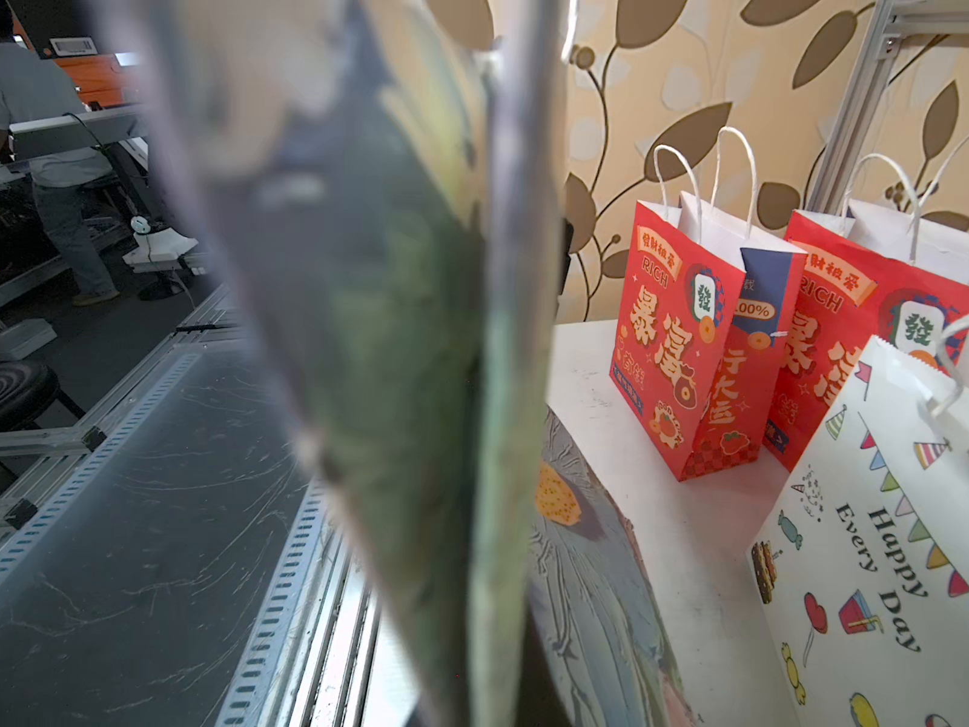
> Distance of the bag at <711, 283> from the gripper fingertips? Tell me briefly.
That's about 39.0 centimeters.
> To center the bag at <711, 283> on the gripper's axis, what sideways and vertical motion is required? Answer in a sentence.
It's 21.3 centimeters right and 3.1 centimeters down in the gripper's frame.
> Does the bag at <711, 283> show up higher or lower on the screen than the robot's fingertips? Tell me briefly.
The bag at <711, 283> is higher in the photo.
